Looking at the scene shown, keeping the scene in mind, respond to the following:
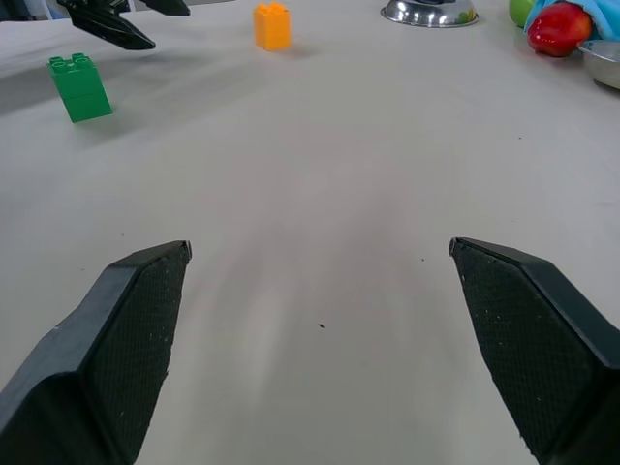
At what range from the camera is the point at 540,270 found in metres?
0.07

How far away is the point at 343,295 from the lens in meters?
0.18

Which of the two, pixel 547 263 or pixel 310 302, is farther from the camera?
pixel 310 302

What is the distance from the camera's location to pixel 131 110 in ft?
1.14

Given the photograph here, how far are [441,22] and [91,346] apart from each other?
1.991ft

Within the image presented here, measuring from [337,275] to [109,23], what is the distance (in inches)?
13.62

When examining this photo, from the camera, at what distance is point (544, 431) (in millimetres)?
66

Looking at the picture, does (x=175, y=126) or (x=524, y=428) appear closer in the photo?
(x=524, y=428)

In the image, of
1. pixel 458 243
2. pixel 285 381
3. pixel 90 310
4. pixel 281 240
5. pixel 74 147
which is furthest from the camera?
pixel 74 147

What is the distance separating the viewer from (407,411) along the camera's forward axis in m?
0.14

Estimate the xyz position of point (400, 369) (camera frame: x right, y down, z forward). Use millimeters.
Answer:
(38, 56, 152)

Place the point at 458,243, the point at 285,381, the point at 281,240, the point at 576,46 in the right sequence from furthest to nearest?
the point at 576,46, the point at 281,240, the point at 285,381, the point at 458,243

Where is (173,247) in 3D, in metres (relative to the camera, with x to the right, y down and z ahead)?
(-0.033, 0.004, 0.095)

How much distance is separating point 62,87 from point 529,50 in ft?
1.62

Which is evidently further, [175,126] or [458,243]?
[175,126]

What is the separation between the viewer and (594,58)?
35.6 cm

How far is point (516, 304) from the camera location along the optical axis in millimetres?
74

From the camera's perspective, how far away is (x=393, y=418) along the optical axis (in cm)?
13.5

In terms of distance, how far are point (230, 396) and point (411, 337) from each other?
78 millimetres

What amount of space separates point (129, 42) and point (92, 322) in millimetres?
403

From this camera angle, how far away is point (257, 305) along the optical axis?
18.2 centimetres

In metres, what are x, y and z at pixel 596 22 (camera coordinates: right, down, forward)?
(0.315, -0.225, 0.412)

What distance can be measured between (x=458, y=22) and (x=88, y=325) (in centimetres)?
62.3
